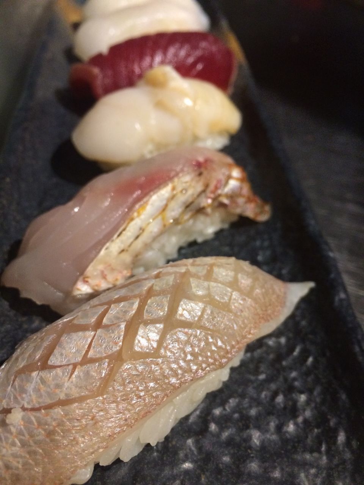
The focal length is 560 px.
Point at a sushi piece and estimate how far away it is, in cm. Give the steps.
Location: (156, 119)
Edges: (72, 136), (233, 105)
Apparent span = √((233 - 72)² + (136 - 105)²) = 164 px
Physical span ≈ 5.9 cm
Distance = focal length × physical span / apparent span = 560 × 5.9 / 164 = 20.1 cm
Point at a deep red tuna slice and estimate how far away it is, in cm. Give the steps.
Location: (152, 55)
Edges: (71, 74), (231, 52)
Apparent span = √((231 - 71)² + (74 - 52)²) = 162 px
Physical span ≈ 6.5 cm
Distance = focal length × physical span / apparent span = 560 × 6.5 / 162 = 22.5 cm
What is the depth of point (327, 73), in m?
0.282
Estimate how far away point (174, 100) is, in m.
0.198
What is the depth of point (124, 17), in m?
0.242
